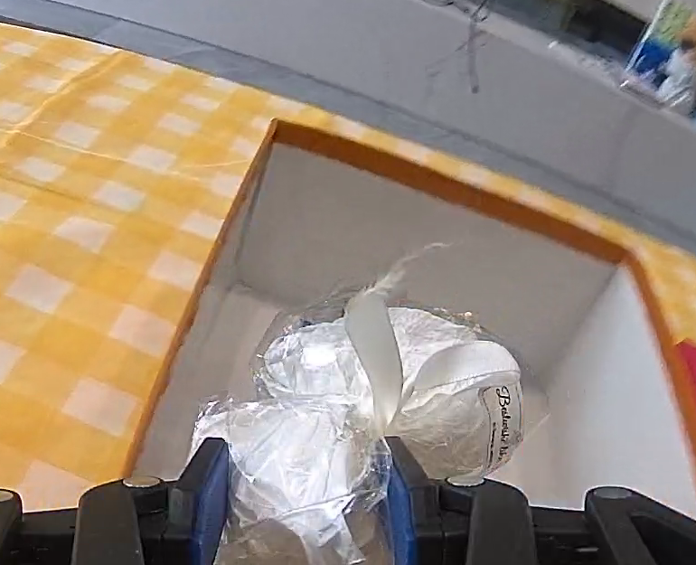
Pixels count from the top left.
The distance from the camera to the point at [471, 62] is 1600 millimeters.
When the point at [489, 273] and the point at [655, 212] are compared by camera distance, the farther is the point at [655, 212].
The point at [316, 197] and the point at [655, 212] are 1681 millimeters apart.
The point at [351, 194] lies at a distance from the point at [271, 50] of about 1420 millimeters.
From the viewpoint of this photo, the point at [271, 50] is 1637 millimeters away.
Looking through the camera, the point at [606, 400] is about 320 millimeters away.
